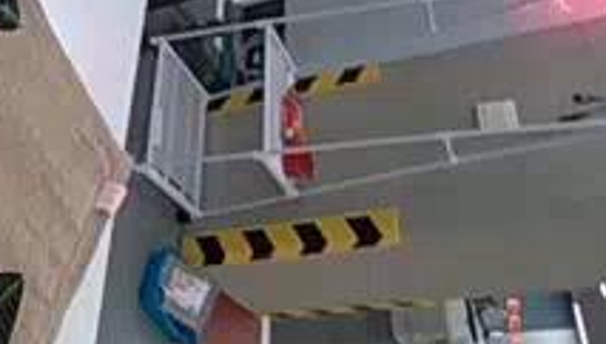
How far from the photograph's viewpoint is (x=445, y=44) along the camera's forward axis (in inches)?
91.34

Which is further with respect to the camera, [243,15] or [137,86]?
[243,15]

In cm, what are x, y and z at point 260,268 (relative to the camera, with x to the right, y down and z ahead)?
(-16.5, 35.8, 231.1)

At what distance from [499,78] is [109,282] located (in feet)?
4.777

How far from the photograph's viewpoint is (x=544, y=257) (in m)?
2.242

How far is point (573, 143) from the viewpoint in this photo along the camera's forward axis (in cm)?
192.3

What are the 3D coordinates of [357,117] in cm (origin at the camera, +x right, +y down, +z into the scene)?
(19.2, -20.0, 228.9)

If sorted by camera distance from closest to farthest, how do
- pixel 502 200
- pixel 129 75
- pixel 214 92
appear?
pixel 129 75, pixel 502 200, pixel 214 92

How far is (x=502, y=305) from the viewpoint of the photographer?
37.953ft

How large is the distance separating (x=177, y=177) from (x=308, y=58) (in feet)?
2.380

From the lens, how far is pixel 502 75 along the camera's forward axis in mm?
2182

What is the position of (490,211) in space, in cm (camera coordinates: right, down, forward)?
(57.5, 12.1, 197.2)

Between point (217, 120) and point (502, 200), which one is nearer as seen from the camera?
point (502, 200)

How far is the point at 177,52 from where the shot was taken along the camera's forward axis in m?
2.422

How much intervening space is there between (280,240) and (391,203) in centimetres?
40.4

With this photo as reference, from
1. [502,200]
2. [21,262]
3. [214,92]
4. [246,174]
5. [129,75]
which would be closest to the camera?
[21,262]

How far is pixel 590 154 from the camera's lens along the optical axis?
1.943m

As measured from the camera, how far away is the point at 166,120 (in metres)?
2.173

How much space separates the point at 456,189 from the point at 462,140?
0.184 meters

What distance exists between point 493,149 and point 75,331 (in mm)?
1829

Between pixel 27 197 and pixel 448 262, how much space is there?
6.689 ft

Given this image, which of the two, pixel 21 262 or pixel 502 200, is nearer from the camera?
pixel 21 262

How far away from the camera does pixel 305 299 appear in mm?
2639
